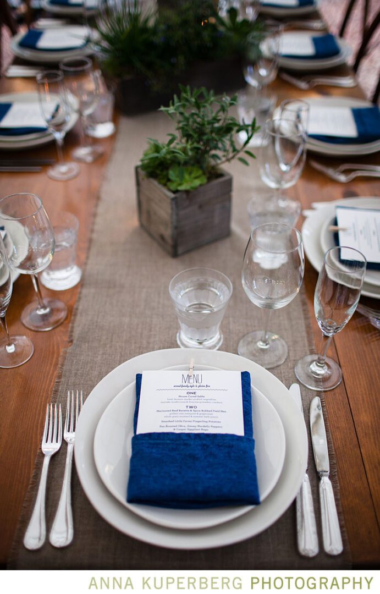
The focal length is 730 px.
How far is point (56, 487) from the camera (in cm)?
90.8
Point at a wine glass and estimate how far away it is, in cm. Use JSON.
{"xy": [332, 313], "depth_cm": 99.8}
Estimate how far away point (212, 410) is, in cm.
92.0
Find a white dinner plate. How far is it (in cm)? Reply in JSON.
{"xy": [213, 532], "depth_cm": 82.3}
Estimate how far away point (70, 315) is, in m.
1.162
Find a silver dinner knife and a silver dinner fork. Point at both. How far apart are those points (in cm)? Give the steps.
Silver dinner knife: at (304, 504), depth ≈ 88.0 cm
Silver dinner fork: at (65, 500), depth ≈ 88.3 cm
Difference in the image plane ≈ 28.8 cm
Depth difference = 88.3 - 88.0 = 0.3 cm
Straight-line distance = √(difference in the image plane² + depth difference²) = √(28.8² + 0.3²) = 28.8 cm
